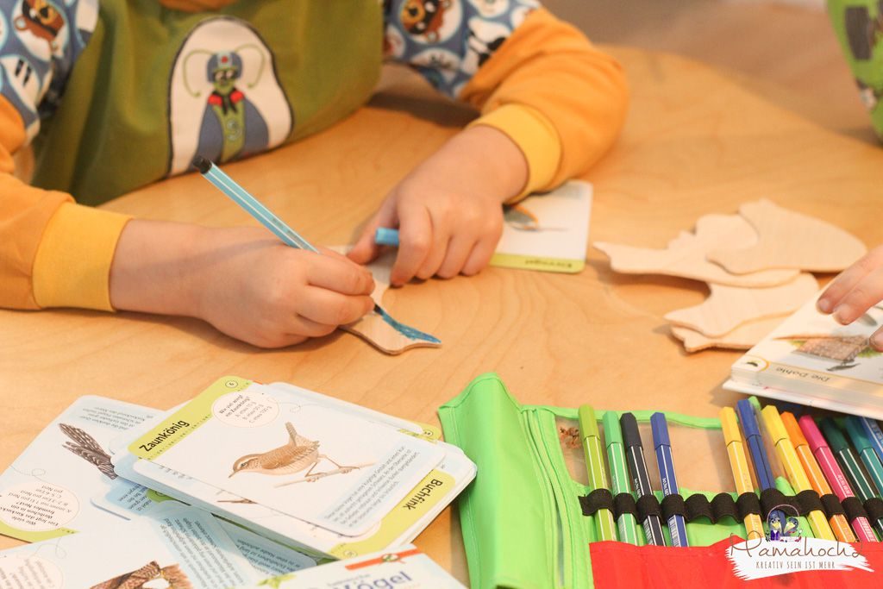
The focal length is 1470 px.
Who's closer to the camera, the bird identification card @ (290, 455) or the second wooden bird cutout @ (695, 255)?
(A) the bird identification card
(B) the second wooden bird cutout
(A) the bird identification card
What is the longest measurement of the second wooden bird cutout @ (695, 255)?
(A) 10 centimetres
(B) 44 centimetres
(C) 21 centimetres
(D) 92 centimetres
(A) 10 centimetres
